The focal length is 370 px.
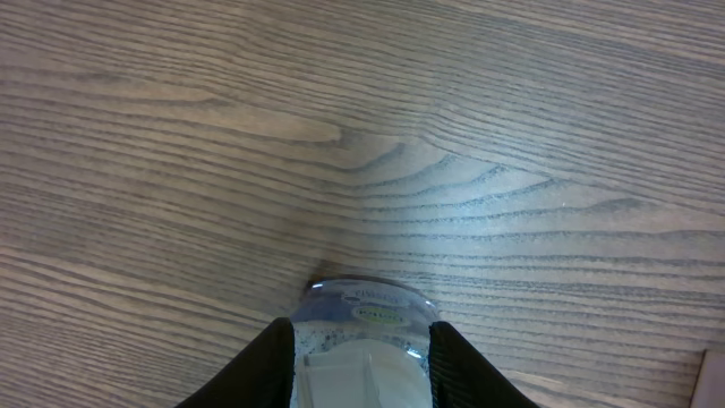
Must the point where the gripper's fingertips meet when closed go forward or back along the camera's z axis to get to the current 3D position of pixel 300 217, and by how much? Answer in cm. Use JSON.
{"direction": "forward", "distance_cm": 13.1}

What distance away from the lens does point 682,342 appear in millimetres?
219

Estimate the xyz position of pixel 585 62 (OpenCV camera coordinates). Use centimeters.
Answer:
(13.5, -8.7, 22.3)

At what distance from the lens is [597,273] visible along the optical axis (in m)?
0.22

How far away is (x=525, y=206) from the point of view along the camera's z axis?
0.22m

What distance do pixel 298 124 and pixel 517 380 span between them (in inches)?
8.08

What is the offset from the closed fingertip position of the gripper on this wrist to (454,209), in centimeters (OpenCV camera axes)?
(5.6, -3.2, 12.8)

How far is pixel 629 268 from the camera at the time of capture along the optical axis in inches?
8.68

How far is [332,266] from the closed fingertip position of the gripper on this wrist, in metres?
0.13

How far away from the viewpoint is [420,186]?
0.736 ft

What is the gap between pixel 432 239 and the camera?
0.22 metres

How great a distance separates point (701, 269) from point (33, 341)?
414 mm

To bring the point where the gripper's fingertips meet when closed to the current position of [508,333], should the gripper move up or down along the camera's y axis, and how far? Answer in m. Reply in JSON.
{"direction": "down", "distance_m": 0.044}

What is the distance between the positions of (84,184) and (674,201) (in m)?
0.36

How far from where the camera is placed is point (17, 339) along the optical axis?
230 mm

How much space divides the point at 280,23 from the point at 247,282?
162 millimetres

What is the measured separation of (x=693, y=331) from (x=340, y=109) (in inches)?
9.92

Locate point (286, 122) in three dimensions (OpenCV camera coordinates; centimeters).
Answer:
(-4.8, -5.1, 22.7)

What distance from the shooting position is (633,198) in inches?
8.69

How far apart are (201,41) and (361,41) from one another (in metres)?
0.10

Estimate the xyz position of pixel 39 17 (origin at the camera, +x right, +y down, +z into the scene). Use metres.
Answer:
(-0.207, -0.120, 0.232)

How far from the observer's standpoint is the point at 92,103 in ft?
0.76
